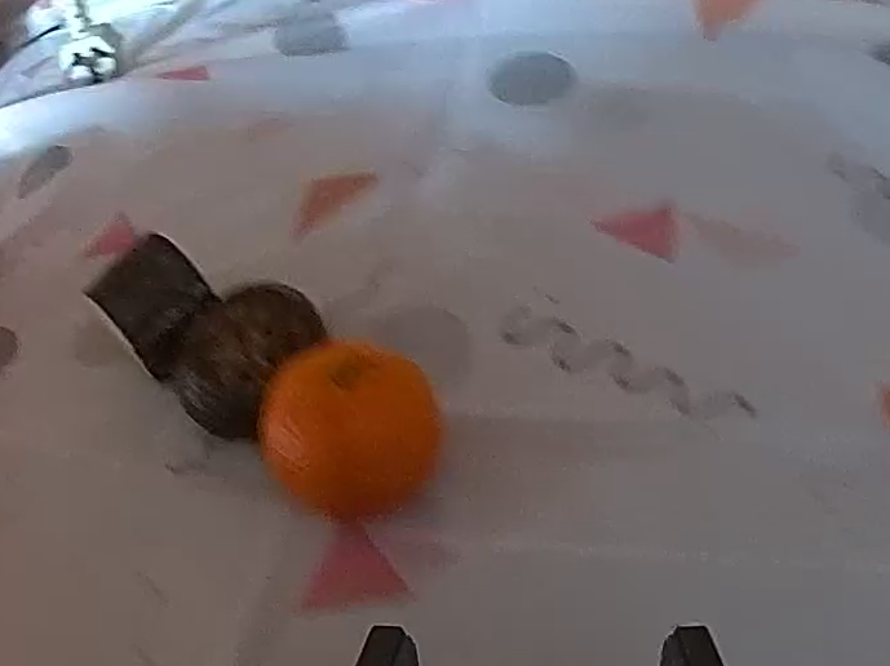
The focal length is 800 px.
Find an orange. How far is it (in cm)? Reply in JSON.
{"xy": [349, 417], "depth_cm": 15.6}
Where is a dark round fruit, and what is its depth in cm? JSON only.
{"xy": [234, 342], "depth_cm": 18.3}
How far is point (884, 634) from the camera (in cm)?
14.7
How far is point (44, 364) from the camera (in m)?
0.22
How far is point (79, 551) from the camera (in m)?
0.18
